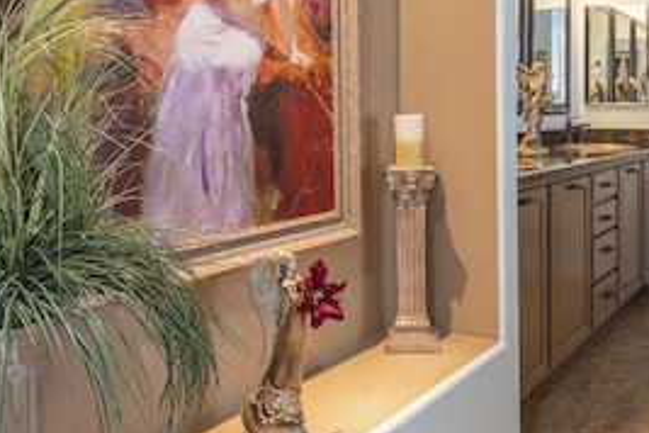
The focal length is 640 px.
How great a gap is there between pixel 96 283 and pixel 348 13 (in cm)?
119

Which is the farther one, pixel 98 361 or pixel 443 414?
pixel 443 414

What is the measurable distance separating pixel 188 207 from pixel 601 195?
2.26 meters

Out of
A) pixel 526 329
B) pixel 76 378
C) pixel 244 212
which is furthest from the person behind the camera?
pixel 526 329

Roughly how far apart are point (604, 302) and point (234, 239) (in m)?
2.29

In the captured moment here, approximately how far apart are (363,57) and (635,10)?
9.57 ft

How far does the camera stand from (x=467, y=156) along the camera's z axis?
1.95m

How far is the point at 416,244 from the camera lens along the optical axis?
1892 millimetres

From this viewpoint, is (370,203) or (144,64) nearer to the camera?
(144,64)

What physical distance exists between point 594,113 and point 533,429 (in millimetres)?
2461

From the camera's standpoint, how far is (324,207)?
1814 millimetres

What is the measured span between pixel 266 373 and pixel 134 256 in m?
0.65

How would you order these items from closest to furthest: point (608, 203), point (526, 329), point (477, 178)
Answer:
point (477, 178) → point (526, 329) → point (608, 203)

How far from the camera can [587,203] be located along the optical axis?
286 cm

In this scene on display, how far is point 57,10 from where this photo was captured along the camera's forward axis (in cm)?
91

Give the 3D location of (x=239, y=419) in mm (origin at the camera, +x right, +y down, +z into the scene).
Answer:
(-182, 452, 1630)

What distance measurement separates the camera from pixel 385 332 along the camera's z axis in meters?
2.12

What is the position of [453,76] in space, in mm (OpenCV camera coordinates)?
(407, -438, 1927)

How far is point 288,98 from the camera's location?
1659mm

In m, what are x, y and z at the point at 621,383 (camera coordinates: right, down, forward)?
(1.32, 0.71, 2.86)

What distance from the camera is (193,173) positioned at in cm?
146

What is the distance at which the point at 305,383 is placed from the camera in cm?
180

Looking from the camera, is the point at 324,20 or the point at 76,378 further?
the point at 324,20
